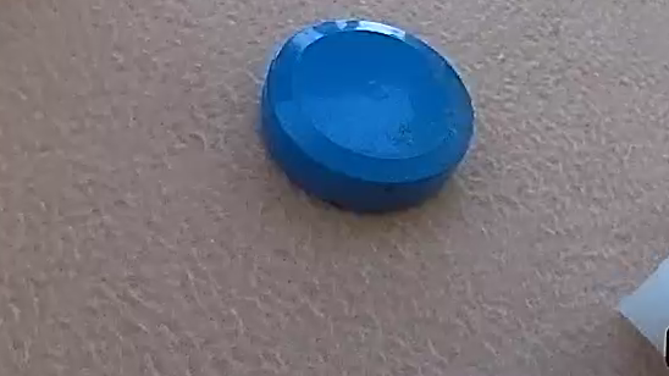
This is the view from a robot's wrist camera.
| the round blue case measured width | 5.1 cm |
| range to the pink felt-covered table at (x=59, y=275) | 13.9 cm |
